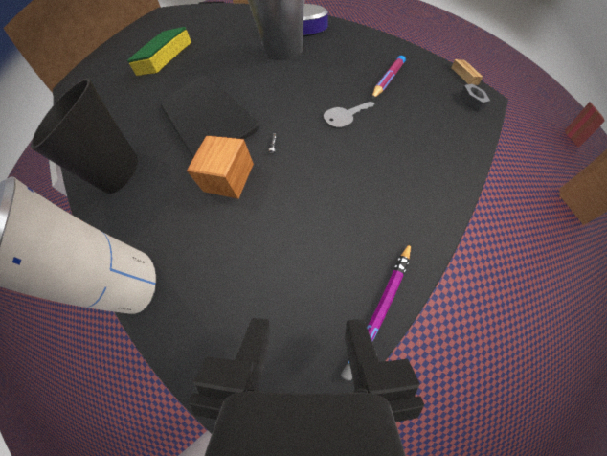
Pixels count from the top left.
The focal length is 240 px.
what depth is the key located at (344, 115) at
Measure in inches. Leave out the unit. 8.2
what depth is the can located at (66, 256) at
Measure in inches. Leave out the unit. 3.1
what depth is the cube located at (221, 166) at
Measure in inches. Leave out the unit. 6.2
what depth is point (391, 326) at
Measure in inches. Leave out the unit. 5.7
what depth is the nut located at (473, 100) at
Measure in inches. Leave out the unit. 8.1
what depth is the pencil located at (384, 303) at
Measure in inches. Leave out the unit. 5.7
